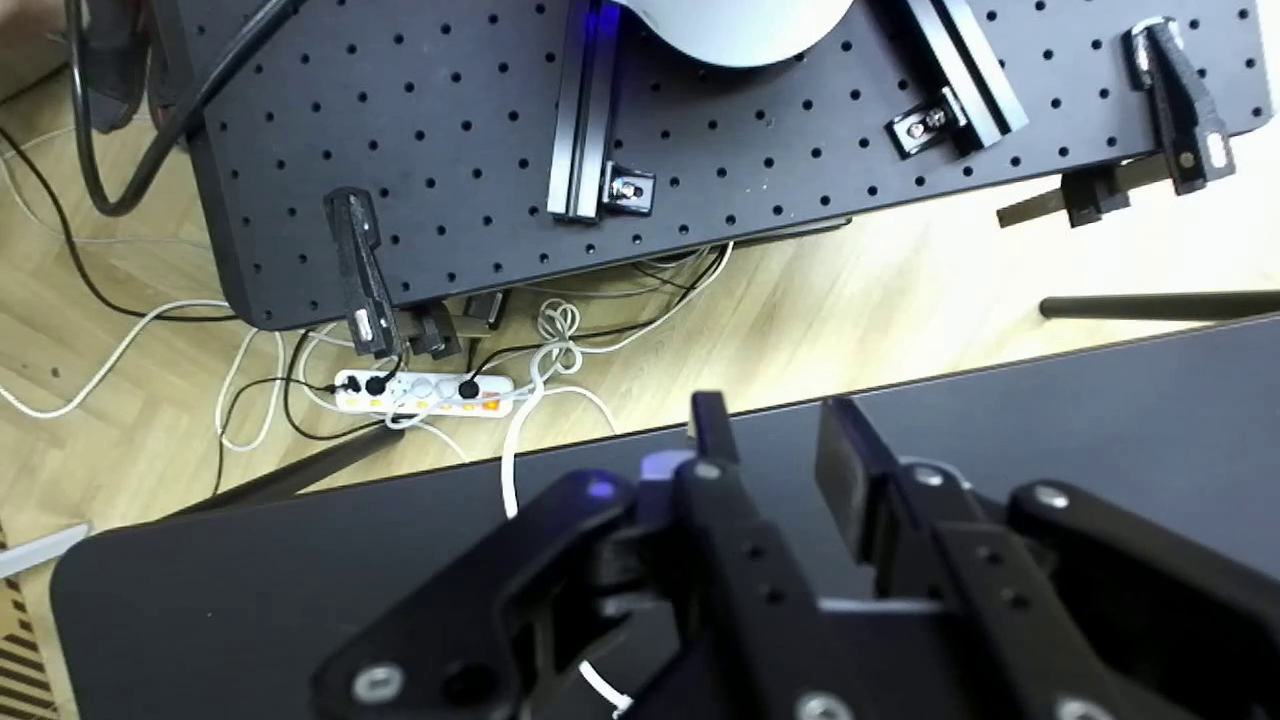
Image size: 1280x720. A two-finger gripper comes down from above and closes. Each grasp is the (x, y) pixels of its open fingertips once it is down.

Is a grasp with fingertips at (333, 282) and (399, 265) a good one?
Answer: Yes

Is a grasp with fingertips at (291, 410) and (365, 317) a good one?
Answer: No

